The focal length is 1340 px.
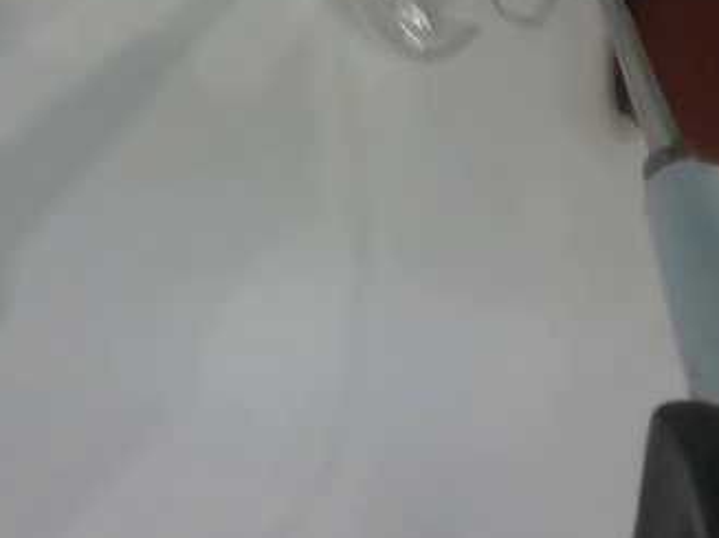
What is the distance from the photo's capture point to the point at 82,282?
174mm

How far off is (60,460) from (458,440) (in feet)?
0.56

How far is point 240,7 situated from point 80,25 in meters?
0.04

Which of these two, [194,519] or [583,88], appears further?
[583,88]

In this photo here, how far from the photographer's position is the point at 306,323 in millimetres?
240

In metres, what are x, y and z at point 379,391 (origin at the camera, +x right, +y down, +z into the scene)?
(0.004, 0.025, 0.281)

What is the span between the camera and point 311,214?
0.754ft

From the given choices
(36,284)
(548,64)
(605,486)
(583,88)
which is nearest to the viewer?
(36,284)

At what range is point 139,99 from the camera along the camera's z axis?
0.17 meters

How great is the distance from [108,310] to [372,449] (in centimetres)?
11.5

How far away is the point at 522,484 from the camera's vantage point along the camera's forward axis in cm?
40.6

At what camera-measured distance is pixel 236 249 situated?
0.688ft

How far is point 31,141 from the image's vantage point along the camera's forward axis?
157 mm

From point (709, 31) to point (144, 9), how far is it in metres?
0.22

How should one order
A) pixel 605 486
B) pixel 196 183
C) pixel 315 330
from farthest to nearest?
pixel 605 486, pixel 315 330, pixel 196 183

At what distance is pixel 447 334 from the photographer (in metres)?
0.31

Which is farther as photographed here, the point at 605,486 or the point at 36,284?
the point at 605,486

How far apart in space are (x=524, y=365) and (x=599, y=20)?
0.10 m

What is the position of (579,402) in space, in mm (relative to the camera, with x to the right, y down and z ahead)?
(71, 43, 448)

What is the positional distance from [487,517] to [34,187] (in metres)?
0.24

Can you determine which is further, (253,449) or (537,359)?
(537,359)

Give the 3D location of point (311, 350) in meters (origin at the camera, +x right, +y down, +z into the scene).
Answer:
(-0.009, 0.015, 0.245)

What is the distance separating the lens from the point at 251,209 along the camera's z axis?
0.691 feet
